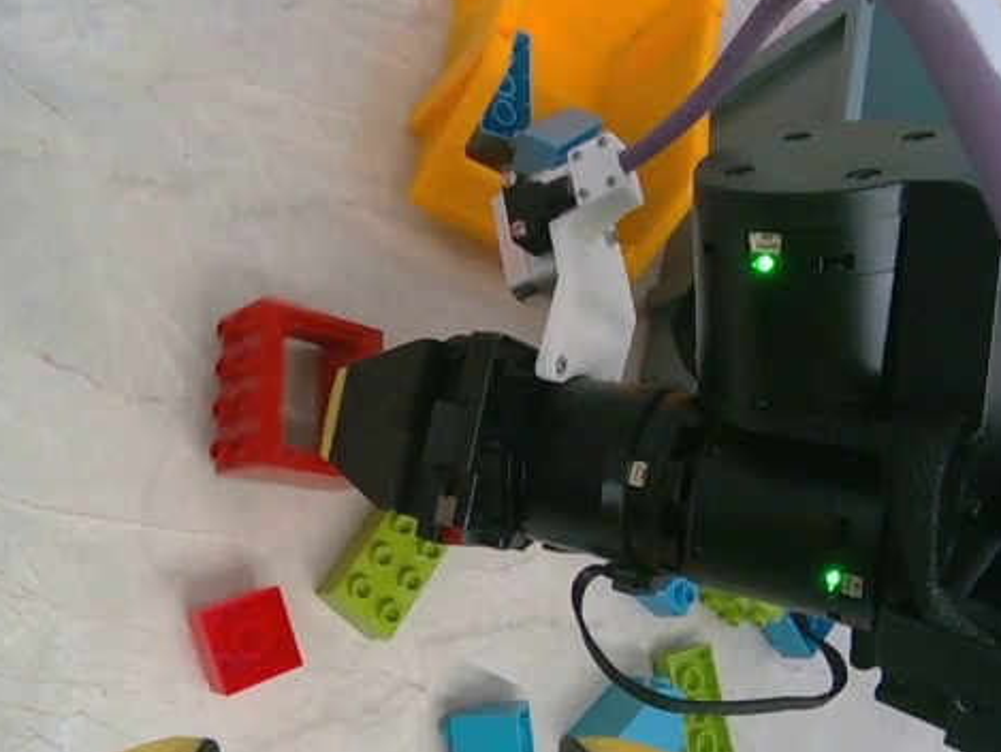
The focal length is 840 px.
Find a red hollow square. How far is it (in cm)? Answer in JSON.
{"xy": [248, 644], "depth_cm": 30.6}
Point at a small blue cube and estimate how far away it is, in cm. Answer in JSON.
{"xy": [784, 637], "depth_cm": 45.2}
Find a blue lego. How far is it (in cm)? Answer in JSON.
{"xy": [489, 738], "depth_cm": 34.6}
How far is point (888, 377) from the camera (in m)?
0.18
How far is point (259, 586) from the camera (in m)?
0.33
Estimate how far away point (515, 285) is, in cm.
27.8
